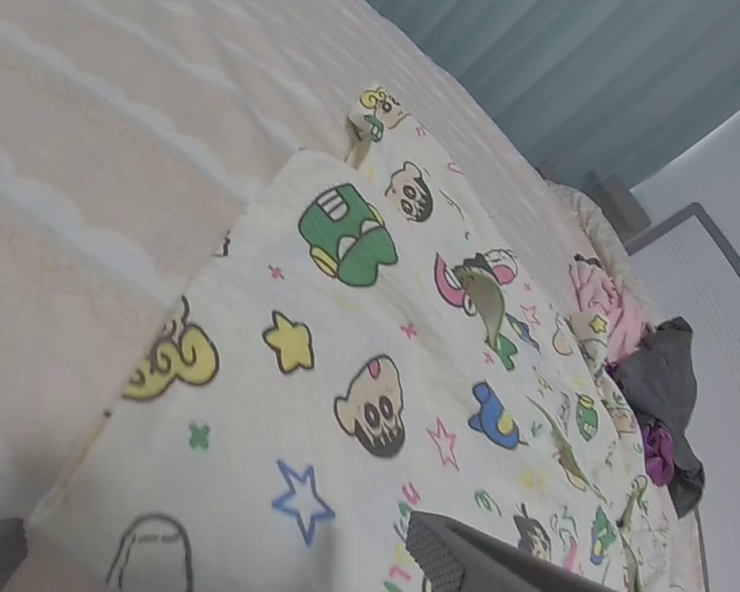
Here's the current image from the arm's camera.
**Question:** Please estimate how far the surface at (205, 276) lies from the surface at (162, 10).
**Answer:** About 22.7 cm apart.

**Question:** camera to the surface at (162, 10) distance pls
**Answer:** Looks like 22.3 cm.

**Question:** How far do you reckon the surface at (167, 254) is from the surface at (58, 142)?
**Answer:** Around 6.0 cm, point to point.

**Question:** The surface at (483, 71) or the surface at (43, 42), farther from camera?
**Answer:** The surface at (483, 71) sits farther back.

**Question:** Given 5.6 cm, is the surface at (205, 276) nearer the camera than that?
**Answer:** No.

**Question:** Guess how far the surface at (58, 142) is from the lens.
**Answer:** Approximately 11.2 cm.

